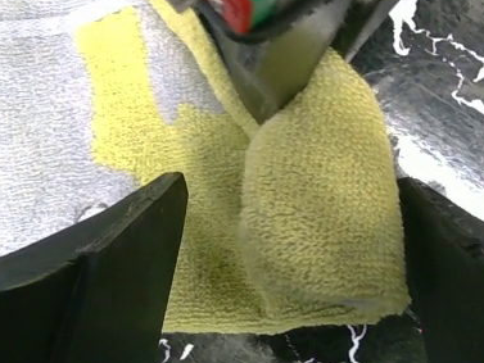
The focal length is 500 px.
How far must the fingertips go to be at the yellow towel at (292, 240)? Use centimeters. A rough figure will do. Digits only.
3
